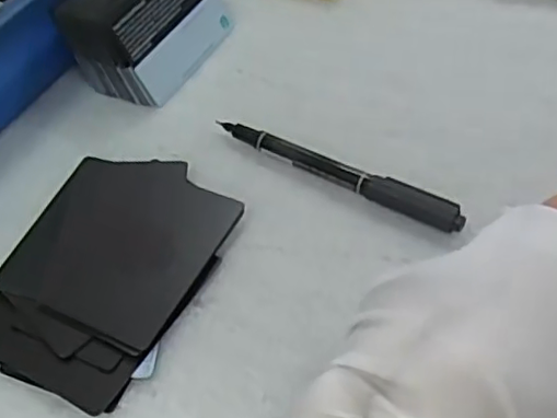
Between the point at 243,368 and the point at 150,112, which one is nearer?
the point at 243,368

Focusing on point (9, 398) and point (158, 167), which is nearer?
point (9, 398)

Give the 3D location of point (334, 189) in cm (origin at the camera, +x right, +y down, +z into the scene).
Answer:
(2.7, -0.9, 32.6)

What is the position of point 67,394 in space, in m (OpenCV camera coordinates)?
(-0.082, 0.072, 0.261)

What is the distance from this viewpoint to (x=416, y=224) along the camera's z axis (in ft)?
1.017

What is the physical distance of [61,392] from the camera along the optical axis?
10.29 inches

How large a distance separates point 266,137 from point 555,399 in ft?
0.627

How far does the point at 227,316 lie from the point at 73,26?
0.183 m

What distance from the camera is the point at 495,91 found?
0.372 metres

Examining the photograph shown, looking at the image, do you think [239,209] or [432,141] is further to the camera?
[432,141]

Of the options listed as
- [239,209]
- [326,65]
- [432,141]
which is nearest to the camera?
[239,209]

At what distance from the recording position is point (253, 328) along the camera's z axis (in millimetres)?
279

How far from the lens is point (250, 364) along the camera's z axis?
266 mm

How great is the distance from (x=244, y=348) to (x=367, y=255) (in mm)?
70

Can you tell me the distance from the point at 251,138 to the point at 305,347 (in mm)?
121

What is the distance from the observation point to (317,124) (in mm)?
362

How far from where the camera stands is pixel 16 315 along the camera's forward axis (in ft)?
0.923

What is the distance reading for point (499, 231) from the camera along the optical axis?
0.796 feet

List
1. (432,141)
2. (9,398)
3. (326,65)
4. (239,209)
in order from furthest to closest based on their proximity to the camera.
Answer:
1. (326,65)
2. (432,141)
3. (239,209)
4. (9,398)

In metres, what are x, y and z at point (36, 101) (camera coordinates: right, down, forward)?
(-0.136, -0.061, 0.379)

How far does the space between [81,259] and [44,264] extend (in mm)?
16

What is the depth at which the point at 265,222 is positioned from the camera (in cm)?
31.5

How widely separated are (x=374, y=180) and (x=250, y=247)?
0.218 feet
